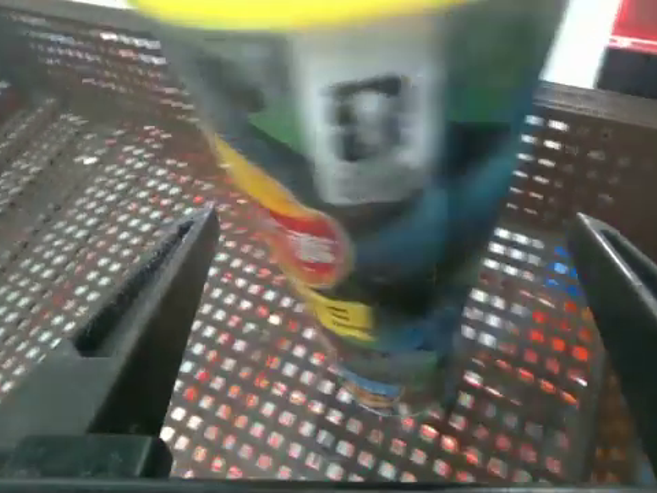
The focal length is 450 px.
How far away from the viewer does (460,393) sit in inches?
8.53

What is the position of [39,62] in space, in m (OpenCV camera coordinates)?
(-0.203, -0.129, 0.329)

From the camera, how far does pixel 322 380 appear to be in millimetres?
234

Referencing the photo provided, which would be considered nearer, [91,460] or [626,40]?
[91,460]

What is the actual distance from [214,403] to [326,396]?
2.32 inches

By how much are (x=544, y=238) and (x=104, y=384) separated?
225 millimetres

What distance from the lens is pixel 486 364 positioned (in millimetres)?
219

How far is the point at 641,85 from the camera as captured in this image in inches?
8.02

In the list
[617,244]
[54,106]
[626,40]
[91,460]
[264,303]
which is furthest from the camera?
[54,106]

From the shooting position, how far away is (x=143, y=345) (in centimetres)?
8.6

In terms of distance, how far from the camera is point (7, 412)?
0.071 m

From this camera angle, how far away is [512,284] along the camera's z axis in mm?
232

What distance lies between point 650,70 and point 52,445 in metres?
0.253

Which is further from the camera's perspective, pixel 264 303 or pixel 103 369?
pixel 264 303

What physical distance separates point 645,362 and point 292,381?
177mm

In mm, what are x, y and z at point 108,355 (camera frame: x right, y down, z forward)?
(-39, 20, 82)

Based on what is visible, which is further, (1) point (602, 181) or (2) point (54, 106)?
(2) point (54, 106)

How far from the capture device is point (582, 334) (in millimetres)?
214

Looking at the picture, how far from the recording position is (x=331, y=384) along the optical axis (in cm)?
23.2

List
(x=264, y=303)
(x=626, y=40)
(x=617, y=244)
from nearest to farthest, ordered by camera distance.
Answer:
(x=617, y=244)
(x=626, y=40)
(x=264, y=303)

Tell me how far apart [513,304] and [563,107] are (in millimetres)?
99

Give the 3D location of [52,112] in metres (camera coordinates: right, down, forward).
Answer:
(-0.210, -0.102, 0.357)

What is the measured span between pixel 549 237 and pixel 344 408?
0.466 ft
